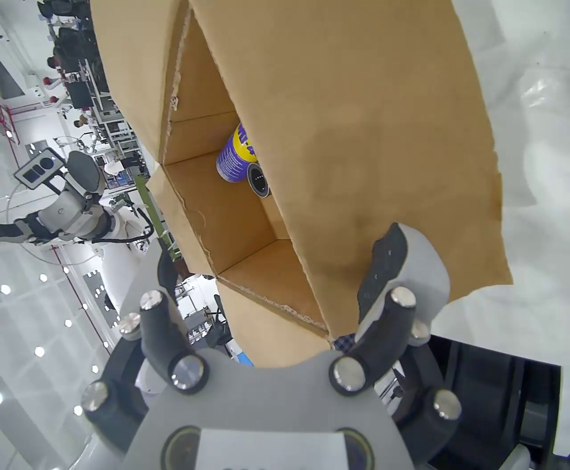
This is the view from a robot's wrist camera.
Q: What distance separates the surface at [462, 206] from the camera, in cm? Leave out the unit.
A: 12.7
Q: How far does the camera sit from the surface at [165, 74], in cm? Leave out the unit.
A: 16.9
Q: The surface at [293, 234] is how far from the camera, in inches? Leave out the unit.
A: 4.6
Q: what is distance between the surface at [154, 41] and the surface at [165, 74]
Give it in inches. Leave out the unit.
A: 0.9
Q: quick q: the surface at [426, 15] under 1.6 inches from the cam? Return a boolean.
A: false
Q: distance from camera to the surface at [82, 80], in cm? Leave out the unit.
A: 327.0
